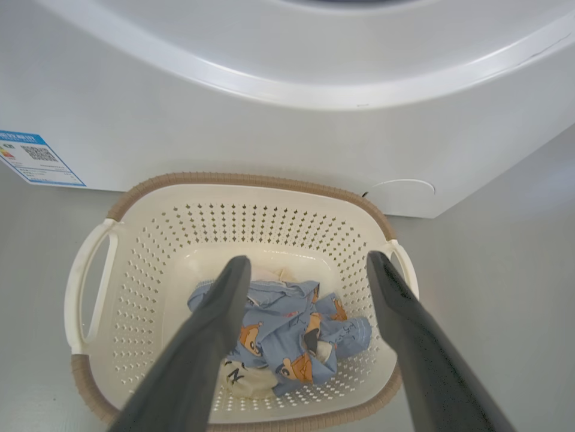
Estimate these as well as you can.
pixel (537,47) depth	18.3 cm
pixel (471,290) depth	44.2 cm
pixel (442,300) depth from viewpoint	42.7 cm
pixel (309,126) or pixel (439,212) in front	pixel (309,126)
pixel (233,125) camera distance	26.3 cm
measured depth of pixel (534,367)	41.3 cm
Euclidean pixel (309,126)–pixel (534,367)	50.0 cm
